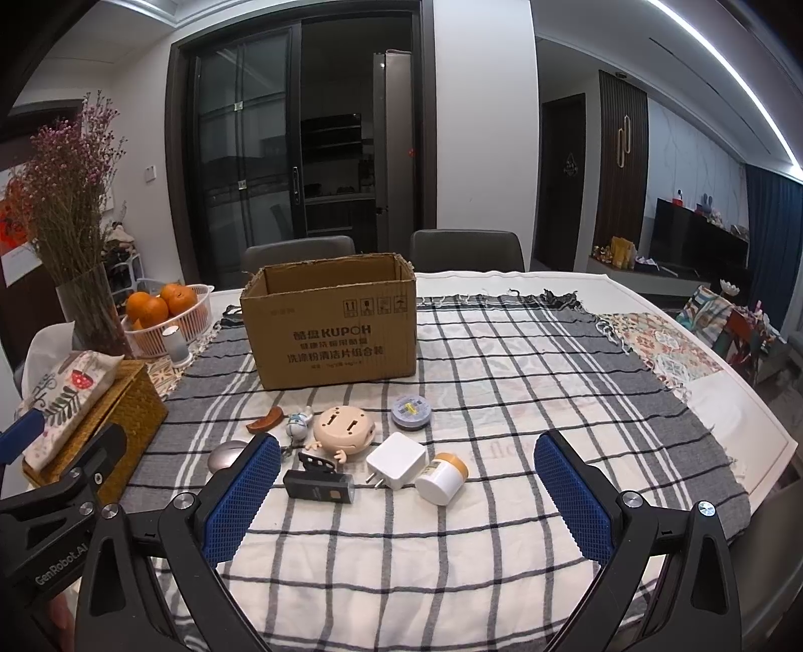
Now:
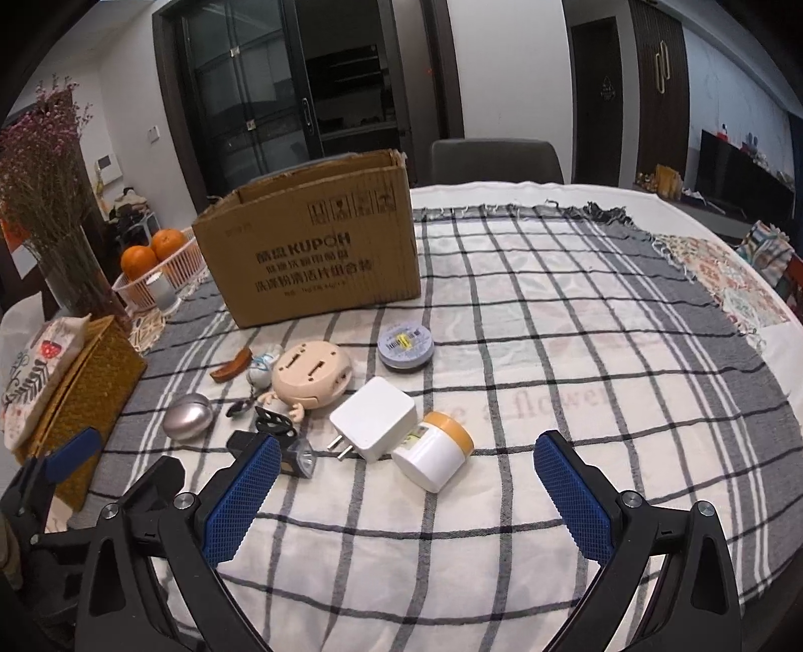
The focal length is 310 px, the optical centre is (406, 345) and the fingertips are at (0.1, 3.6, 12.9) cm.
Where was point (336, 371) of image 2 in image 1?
[367, 428]
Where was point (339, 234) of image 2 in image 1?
[363, 326]
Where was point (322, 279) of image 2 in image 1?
[344, 358]
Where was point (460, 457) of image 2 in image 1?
[460, 482]
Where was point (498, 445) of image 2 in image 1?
[481, 475]
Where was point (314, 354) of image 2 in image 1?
[348, 415]
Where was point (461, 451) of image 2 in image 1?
[462, 477]
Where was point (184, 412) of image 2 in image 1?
[227, 456]
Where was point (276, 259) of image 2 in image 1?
[310, 339]
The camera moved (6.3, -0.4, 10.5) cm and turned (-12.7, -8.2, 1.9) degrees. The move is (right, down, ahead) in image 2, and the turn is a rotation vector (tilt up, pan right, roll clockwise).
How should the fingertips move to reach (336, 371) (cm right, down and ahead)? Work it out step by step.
Same point in image 1: (367, 428)
Lens distortion: small
With the camera's turn undone = (367, 428) rotated by (12.7, 8.2, -1.9) degrees = (414, 357)
Parallax in x = 414 - 336 = 78 px
Pixels from centre = 414 - 406 = 8 px
Depth = (focal length · move right - pixels from centre · move ahead) / parallax = (310 · 6.3 - 8 · 10.5) / 78 = (1953 - 84) / 78 = 1869 / 78 = 24.0 cm
Right of the camera = (x - centre x) · depth / focal length = (336 - 406) · 24.0 / 310 = -5.4 cm
Down from the camera = (y - centre y) · depth / focal length = (371 - 345) · 24.0 / 310 = 2.0 cm
Offset = (right, down, depth) - fingertips = (-5.4, 2.0, 24.0) - (0.1, 3.6, 12.9) = (-5.5, -1.6, 11.1) cm
If I closed now, would that point be between the fingertips? no
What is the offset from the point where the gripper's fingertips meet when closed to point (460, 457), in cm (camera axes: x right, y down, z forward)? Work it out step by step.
Same point in image 1: (460, 482)
Lens distortion: too large to triangulate
Estimated depth ≈ 18.1 cm
Right of the camera ≈ 3.4 cm
Down from the camera ≈ 6.9 cm
Offset = (right, down, depth) - fingertips = (3.4, 6.9, 18.1) - (0.1, 3.6, 12.9) = (3.3, 3.3, 5.2) cm
If I closed now, would that point be between the fingertips? no
